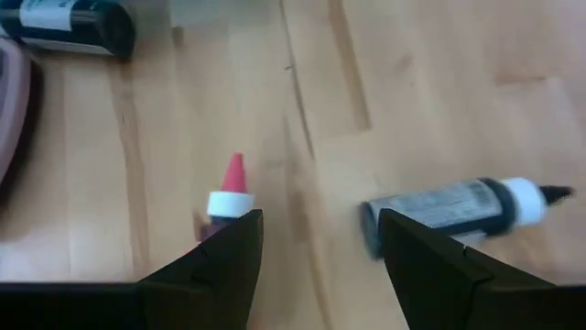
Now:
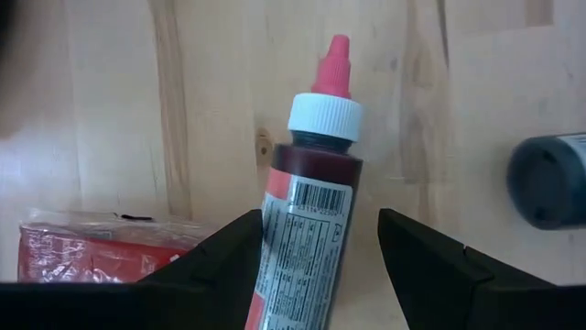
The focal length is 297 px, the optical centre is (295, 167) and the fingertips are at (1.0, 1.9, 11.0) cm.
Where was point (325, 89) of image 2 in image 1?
[224, 188]
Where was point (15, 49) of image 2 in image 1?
[28, 179]
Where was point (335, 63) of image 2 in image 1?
[233, 172]
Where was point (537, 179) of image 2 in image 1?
[368, 227]
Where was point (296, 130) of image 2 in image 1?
[212, 215]
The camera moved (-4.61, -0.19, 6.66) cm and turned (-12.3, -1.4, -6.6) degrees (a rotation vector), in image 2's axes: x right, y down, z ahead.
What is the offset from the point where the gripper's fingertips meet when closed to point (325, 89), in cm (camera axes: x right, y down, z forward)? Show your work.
Same point in image 1: (224, 188)
Lens distortion: small
Corrected for the turn = (224, 188) rotated by (12.3, 1.4, 6.6) degrees = (233, 116)
Shift in x = 233 − 325 = -92 px
Pixels from centre = 233 − 295 = -62 px
Depth = (focal length × move right − pixels from centre × move ahead) ÷ shift = (297 × (-4.61) − (-62) × 6.66) ÷ (-92) = (-1369.17 − (-412.92)) ÷ (-92) = -956.25 ÷ (-92) = 10.4 cm
Right of the camera = (x − centre x) × depth ÷ focal length = (325 − 295) × 10.4 ÷ 297 = 1.1 cm
Down from the camera = (y − centre y) × depth ÷ focal length = (89 − 167) × 10.4 ÷ 297 = -2.7 cm
From the fingertips = (right, down, depth) − fingertips = (1.1, -2.7, 10.4) − (1.0, 1.9, 11.0) = (0.1, -4.6, -0.6) cm
Would closing now pinch that exact spot? no
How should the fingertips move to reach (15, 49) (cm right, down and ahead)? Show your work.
Same point in image 1: (28, 179)
Lens distortion: small
Corrected for the turn = (28, 179) rotated by (12.3, 1.4, 6.6) degrees = (38, 84)
Shift in y = 84 − 49 = 35 px
Pixels from centre = 84 − 167 = -83 px
Depth = (focal length × move down − pixels from centre × move ahead) ÷ shift = (297 × (-0.19) − (-83) × 6.66) ÷ 35 = (-56.43 − (-552.78)) ÷ 35 = 496.35 ÷ 35 = 14.2 cm
Right of the camera ≈ -13.6 cm
Down from the camera ≈ -5.7 cm
From the fingertips = (right, down, depth) − fingertips = (-13.6, -5.7, 14.2) − (1.0, 1.9, 11.0) = (-14.6, -7.6, 3.2) cm
Would closing now pinch that exact spot? no
